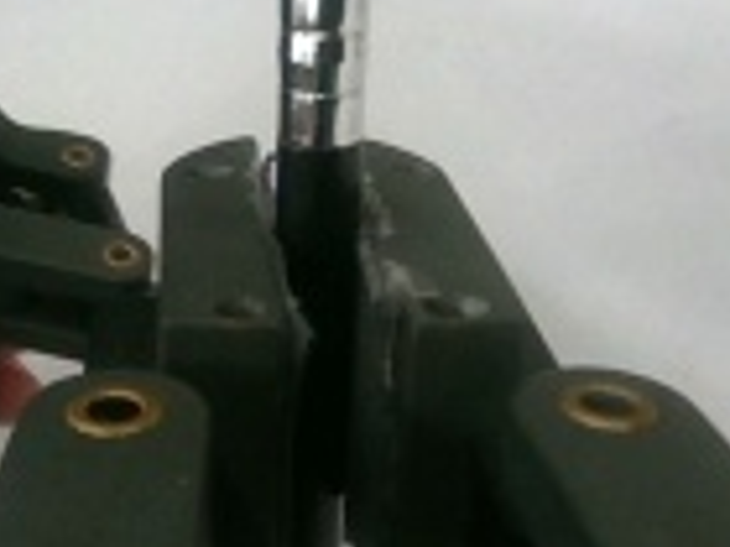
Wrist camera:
Measured point to point, the surface at (513, 372) and the surface at (91, 54) are 30.0 cm apart.
The straight-line distance between the surface at (456, 502) and the surface at (190, 252) is 2.9 cm.
The z-distance from the camera to the surface at (91, 54) is 35.8 cm.
Relative to the camera, the surface at (529, 221) is deeper than the surface at (477, 429) by 15.5 cm.
A string stretched from the surface at (477, 429) to the surface at (529, 221) would measure 15.9 cm.
